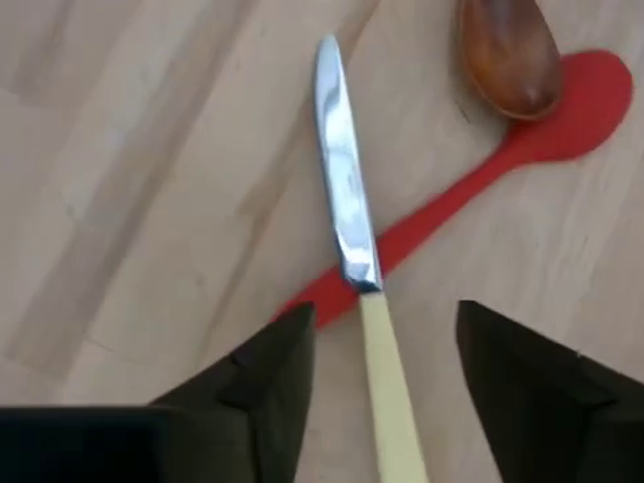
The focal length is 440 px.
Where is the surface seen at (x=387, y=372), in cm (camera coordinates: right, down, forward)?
(2.7, 5.5, 18.1)

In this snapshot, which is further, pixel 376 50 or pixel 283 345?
pixel 376 50

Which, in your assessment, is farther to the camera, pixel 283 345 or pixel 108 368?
pixel 108 368

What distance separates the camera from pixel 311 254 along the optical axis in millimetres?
185

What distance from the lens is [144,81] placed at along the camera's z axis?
0.191 meters

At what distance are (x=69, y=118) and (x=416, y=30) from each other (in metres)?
0.155

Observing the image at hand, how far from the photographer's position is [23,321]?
0.603 ft

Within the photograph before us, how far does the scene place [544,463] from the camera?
6.8cm

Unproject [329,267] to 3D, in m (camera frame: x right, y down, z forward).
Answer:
(0.003, 0.011, 0.184)

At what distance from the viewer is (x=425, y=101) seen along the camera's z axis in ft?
0.622

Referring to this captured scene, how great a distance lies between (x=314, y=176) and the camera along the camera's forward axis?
0.187 m

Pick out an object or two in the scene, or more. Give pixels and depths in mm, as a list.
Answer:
- red spoon [501,169]: 184 mm
- wooden spoon [510,57]: 178 mm
- knife [357,269]: 175 mm

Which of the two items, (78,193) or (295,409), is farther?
(78,193)

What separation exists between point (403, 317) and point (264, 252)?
0.064 meters

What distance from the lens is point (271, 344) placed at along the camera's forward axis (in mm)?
80

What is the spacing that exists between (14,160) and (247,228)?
4.02 inches

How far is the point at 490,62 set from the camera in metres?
0.178

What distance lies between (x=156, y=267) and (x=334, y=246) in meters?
0.075
